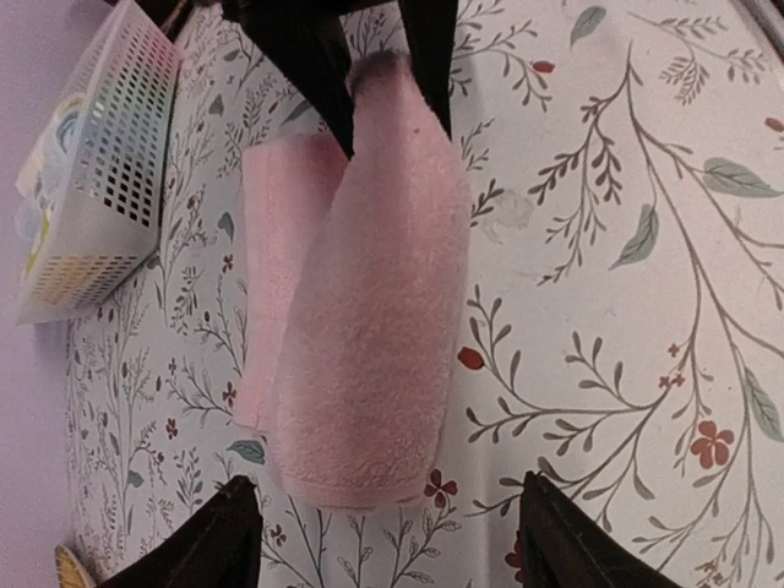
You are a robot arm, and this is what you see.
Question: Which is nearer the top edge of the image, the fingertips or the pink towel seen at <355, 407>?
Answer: the pink towel seen at <355, 407>

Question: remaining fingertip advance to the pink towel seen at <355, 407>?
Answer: 3 cm

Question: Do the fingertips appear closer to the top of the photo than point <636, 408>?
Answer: no

